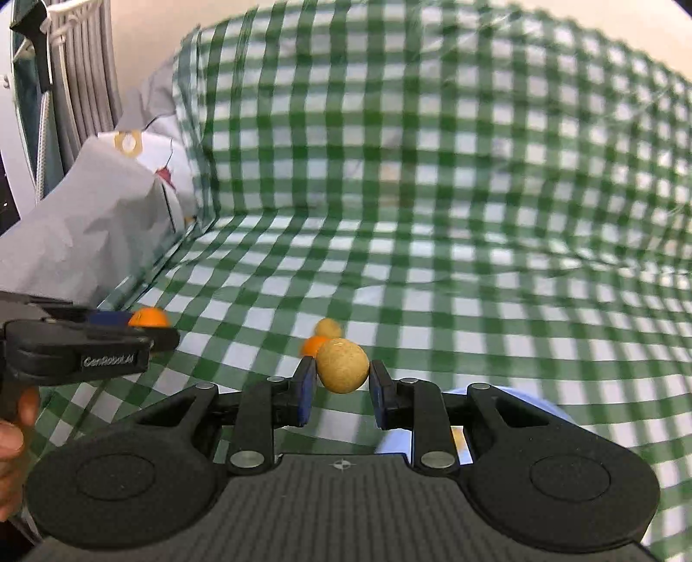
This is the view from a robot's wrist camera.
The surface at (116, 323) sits 0.200 meters from the camera.
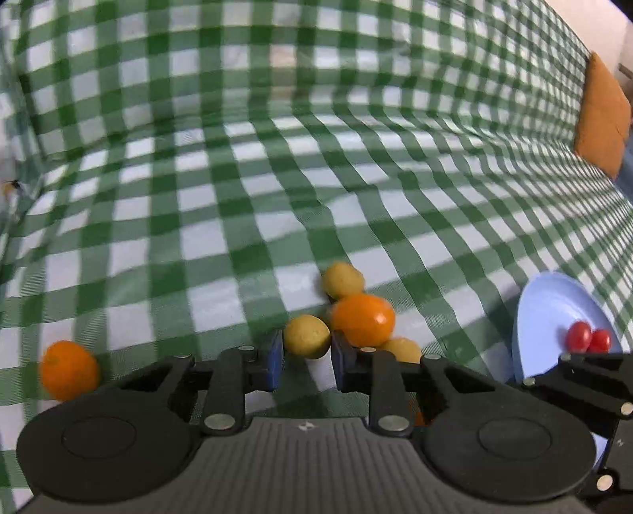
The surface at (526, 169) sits 0.445 meters from the camera.
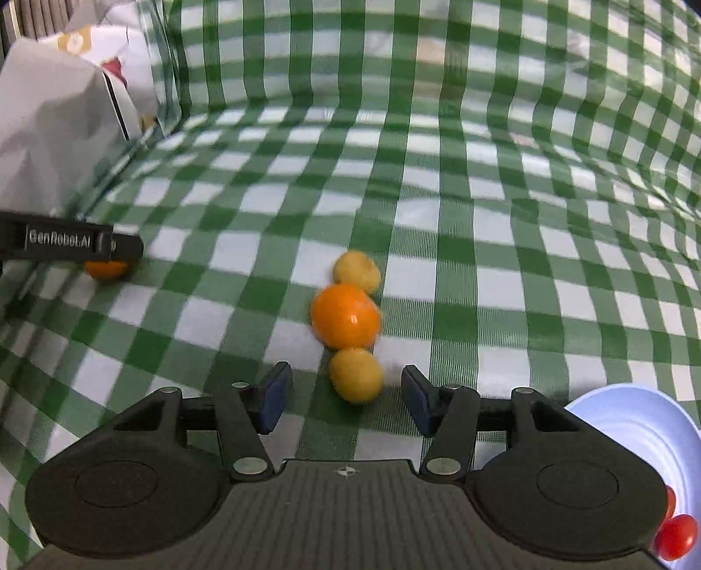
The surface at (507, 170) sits 0.284 meters from the camera.
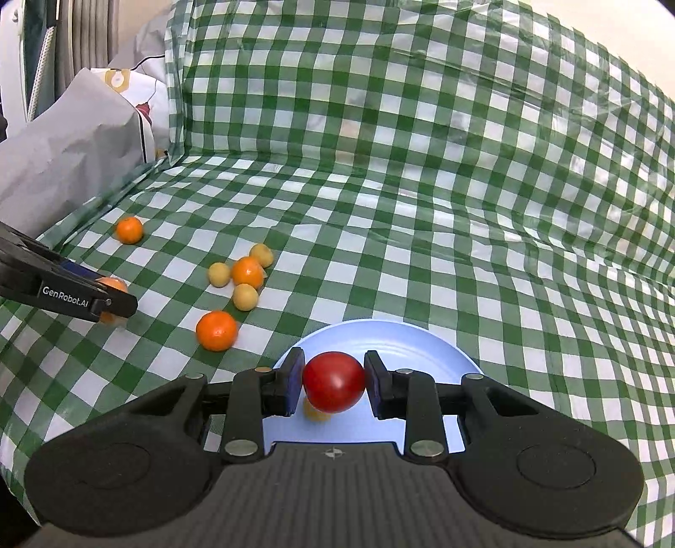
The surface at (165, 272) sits 0.340 meters from the camera.
